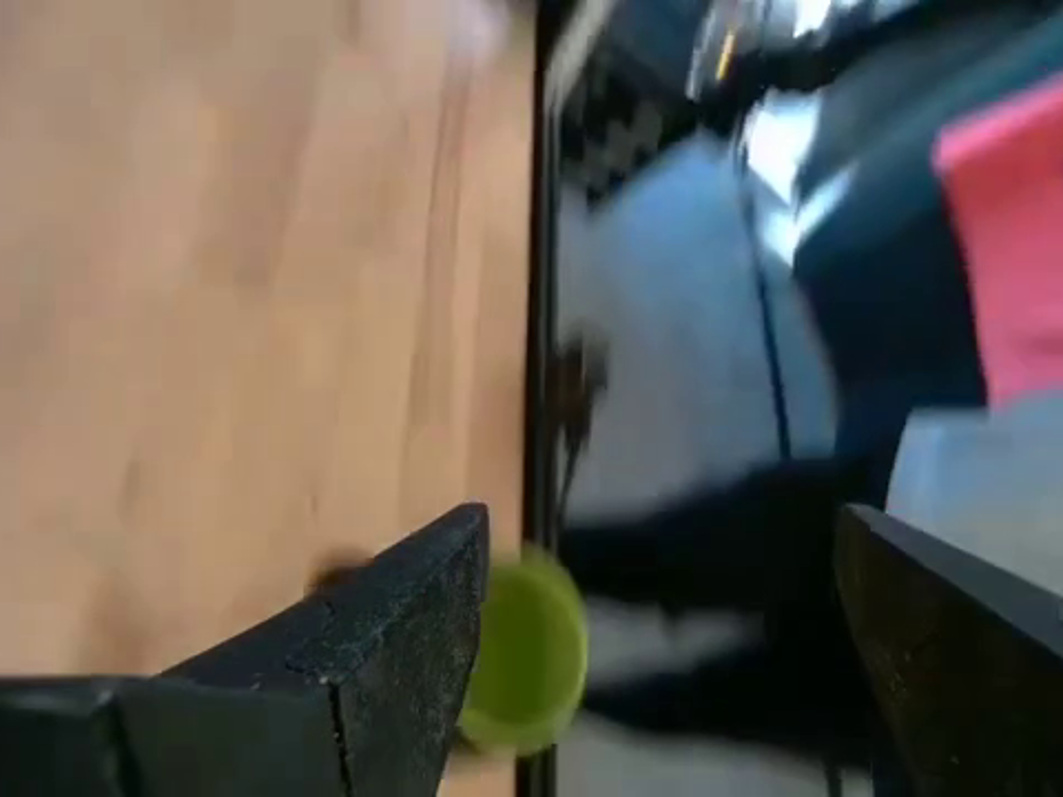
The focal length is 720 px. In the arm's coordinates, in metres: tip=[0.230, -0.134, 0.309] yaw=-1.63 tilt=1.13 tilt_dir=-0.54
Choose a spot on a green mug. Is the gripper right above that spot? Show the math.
Green mug: pixel (530, 665)
Going straight down, the gripper lands at: (95, 751)
Error right in the image ~ 0.167 m
Error up in the image ~ 0.050 m
Image right, in the arm's axes = (cos(yaw), sin(yaw)) = (cos(-1.63), sin(-1.63)) = (-0.059, -0.998)
Image up, in the arm's axes = (-sin(yaw), cos(yaw)) = (0.998, -0.059)
Move = error right * image right + error up * image up = 0.167 * (-0.059, -0.998) + 0.050 * (0.998, -0.059) = (0.040, -0.170) m
New position = tip + move = (0.230, -0.134) + (0.040, -0.170) = (0.270, -0.304) m
Length of the move = sqrt(0.040**2 + (-0.170)**2) = 0.175 m
Lined up (within 0.02 m)? 0.175 >= 0.02, so no
